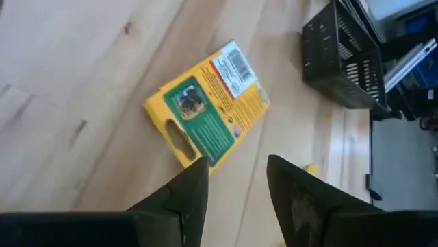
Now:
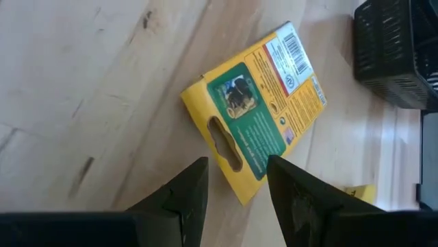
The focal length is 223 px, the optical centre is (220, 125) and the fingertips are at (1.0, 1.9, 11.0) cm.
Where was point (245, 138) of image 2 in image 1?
[198, 135]
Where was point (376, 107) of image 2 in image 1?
[324, 106]
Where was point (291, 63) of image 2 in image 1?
[236, 73]
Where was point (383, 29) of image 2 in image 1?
[321, 43]
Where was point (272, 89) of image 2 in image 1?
[219, 95]
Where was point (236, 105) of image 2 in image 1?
[188, 109]
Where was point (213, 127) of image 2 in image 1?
[170, 127]
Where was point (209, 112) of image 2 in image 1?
[165, 116]
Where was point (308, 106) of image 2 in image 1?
[253, 106]
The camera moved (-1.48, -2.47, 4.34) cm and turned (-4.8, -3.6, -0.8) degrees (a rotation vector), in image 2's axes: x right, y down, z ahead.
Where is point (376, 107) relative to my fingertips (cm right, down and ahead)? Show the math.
In image 1: (324, 106)
Lens distortion: small
Without the rotation = (324, 106) rotated by (4.8, 3.6, 0.8) degrees = (343, 88)
Disparity in x = 343 − 376 = -33 px
Pixels from centre = 343 − 220 = 123 px
Depth = (focal length × move right − pixels from centre × move ahead) ÷ disparity = (223 × (-1.48) − 123 × 4.34) ÷ (-33) = (-330.04 − 533.82) ÷ (-33) = -863.86 ÷ (-33) = 26.2 cm
Right of the camera ≈ 18.6 cm
Down from the camera ≈ -2.2 cm
Offset = (right, down, depth) − fingertips = (18.6, -2.2, 26.2) − (1.0, 1.9, 11.0) = (17.6, -4.1, 15.2) cm
If I closed now, would that point be between the fingertips? no
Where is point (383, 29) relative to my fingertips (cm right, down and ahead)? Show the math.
In image 1: (321, 43)
Lens distortion: small
Without the rotation = (321, 43) rotated by (4.8, 3.6, 0.8) degrees = (344, 20)
Disparity in x = 344 − 383 = -39 px
Pixels from centre = 344 − 220 = 124 px
Depth = (focal length × move right − pixels from centre × move ahead) ÷ disparity = (223 × (-1.48) − 124 × 4.34) ÷ (-39) = (-330.04 − 538.16) ÷ (-39) = -868.2 ÷ (-39) = 22.3 cm
Right of the camera ≈ 16.6 cm
Down from the camera ≈ -9.7 cm
Offset = (right, down, depth) − fingertips = (16.6, -9.7, 22.3) − (1.0, 1.9, 11.0) = (15.6, -11.6, 11.3) cm
If I closed now, would that point be between the fingertips? no
